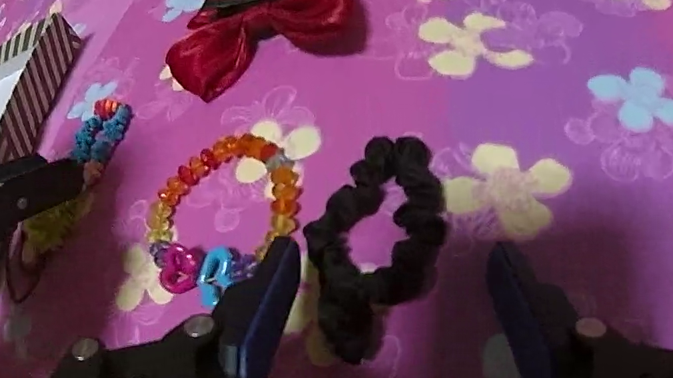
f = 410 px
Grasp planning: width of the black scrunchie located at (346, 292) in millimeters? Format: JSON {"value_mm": 42}
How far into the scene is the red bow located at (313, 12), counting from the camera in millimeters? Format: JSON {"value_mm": 175}
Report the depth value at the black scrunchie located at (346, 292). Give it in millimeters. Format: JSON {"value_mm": 115}
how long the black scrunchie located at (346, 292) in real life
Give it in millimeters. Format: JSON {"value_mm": 60}
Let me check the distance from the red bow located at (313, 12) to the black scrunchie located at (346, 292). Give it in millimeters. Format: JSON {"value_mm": 121}
